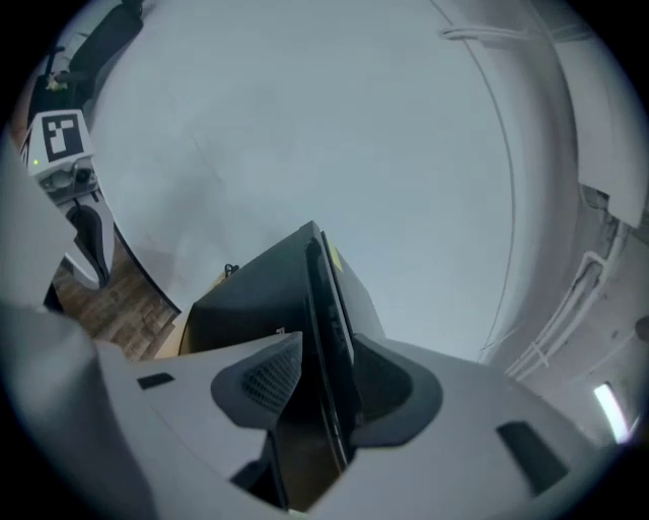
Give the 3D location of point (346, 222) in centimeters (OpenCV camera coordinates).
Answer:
(6.6, -13.3, 54.8)

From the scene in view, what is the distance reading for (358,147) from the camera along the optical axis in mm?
426

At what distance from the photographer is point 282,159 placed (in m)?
0.442

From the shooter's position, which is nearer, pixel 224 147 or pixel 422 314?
pixel 224 147

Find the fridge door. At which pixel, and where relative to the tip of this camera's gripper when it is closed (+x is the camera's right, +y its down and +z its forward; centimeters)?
(321,285), offset (0.0, -2.3, 6.8)

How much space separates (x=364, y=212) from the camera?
53.1 cm

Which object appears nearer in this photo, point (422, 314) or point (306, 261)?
point (306, 261)

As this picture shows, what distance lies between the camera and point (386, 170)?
45.9 centimetres

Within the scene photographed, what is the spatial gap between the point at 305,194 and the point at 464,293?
1.038 meters

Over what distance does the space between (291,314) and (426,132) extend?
0.666m

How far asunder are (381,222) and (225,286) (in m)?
0.528

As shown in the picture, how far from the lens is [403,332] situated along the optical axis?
34.61 inches

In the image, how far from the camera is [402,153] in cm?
43.0

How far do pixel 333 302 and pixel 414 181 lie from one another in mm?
545

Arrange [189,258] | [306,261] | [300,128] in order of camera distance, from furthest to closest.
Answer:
[189,258], [300,128], [306,261]

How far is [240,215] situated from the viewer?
1.727 feet

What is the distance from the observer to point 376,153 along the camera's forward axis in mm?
434

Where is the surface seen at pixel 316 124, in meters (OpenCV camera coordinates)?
(-0.035, -0.425, 0.390)
